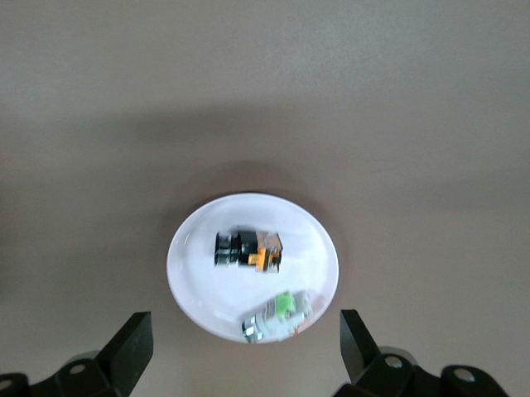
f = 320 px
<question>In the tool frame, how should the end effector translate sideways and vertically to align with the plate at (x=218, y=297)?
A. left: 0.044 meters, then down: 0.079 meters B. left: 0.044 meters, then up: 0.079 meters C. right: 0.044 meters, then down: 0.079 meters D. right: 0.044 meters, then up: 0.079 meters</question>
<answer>A</answer>
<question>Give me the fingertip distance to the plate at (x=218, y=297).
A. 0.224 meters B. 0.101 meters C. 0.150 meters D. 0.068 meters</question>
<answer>A</answer>
